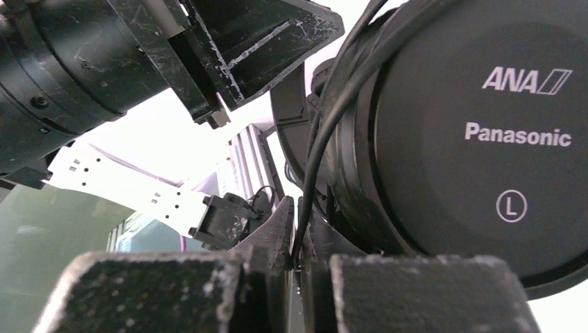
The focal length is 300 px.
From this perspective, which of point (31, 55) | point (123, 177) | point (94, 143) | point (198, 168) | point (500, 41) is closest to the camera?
point (500, 41)

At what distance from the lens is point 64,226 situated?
48.33 inches

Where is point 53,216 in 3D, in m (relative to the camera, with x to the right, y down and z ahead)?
(-0.984, 0.199, 1.191)

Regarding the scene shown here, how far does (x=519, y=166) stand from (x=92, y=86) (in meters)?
0.175

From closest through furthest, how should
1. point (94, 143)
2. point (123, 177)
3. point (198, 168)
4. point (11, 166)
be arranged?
point (11, 166), point (123, 177), point (94, 143), point (198, 168)

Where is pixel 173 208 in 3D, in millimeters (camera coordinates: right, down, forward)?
(-173, 58, 418)

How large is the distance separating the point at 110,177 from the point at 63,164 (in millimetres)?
57

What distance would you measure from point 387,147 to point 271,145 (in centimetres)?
56.3

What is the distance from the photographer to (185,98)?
0.138 meters

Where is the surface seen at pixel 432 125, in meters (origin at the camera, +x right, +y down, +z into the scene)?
(0.044, -0.013, 0.097)

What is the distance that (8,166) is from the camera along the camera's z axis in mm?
141

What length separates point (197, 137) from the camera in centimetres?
72.9

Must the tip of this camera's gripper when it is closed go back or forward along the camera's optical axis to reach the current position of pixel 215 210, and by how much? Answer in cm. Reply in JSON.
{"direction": "forward", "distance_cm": 28.1}

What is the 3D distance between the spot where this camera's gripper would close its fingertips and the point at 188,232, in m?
0.308

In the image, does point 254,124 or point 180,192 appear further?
point 254,124

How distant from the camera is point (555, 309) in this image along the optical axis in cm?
28.8

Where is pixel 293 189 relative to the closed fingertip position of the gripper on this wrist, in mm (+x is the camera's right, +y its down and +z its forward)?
(-5, 23, 411)

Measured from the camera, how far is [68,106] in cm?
13.3

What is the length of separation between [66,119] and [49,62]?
2.7cm

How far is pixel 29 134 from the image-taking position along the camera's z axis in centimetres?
13.4

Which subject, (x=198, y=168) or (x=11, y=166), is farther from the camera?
(x=198, y=168)

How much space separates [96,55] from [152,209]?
32.4 centimetres

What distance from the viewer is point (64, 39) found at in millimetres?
122

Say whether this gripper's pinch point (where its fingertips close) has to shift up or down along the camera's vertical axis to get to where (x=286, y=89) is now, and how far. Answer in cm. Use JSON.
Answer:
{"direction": "up", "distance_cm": 6.6}

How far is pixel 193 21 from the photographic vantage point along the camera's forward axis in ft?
0.426

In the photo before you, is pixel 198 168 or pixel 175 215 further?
pixel 198 168

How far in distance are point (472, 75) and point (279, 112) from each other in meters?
0.116
